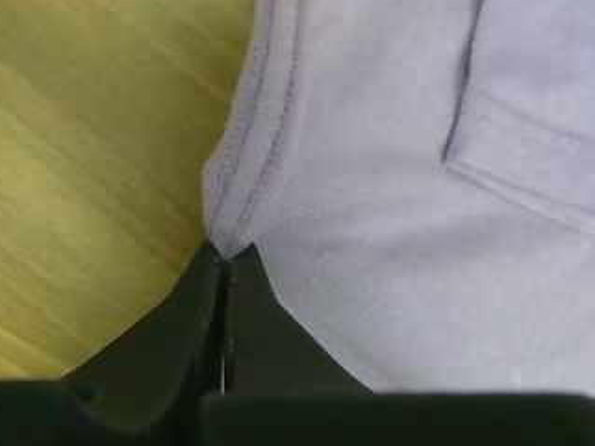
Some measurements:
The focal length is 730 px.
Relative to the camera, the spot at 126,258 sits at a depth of 21.1 cm.
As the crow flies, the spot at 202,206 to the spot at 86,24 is 5.9 cm.
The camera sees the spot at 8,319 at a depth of 21.2 cm.
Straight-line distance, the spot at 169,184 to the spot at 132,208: 1.3 cm.
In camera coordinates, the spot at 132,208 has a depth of 20.7 cm.
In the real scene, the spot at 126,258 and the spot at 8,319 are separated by 4.0 cm, point to point.
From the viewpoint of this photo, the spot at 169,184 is 20.7 cm away.
